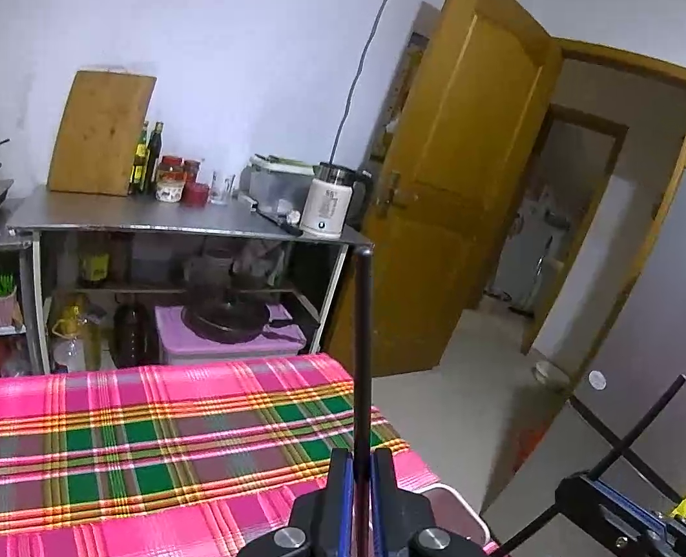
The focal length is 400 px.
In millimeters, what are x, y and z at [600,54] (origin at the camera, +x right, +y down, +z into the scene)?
(1172, -1160, 1385)

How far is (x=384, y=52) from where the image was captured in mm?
1589

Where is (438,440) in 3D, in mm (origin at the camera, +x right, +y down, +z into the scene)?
(427, 716, 1631)

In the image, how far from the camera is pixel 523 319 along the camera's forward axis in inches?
144.29

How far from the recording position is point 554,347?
2.754 metres

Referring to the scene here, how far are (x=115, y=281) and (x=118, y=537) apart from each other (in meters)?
1.250

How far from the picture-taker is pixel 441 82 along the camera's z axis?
4.503 feet

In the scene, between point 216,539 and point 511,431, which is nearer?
point 216,539

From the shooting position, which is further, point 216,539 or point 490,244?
point 490,244

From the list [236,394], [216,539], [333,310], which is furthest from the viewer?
[333,310]

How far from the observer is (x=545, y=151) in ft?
10.510

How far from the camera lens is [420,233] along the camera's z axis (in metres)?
1.678

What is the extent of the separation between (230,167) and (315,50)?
60.1cm

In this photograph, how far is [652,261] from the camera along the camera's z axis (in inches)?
32.90

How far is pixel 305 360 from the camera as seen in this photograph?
666mm

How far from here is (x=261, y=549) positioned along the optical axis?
0.219 ft

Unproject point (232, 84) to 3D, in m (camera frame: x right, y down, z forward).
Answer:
(-0.423, -0.770, 1.370)

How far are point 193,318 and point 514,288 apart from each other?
3.208 metres

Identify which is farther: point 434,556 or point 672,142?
point 672,142

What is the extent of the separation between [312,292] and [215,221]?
54.7cm

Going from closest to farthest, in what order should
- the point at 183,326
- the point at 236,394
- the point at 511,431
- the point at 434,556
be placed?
the point at 434,556
the point at 236,394
the point at 183,326
the point at 511,431

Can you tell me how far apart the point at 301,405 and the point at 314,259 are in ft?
3.859

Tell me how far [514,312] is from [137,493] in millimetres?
3833
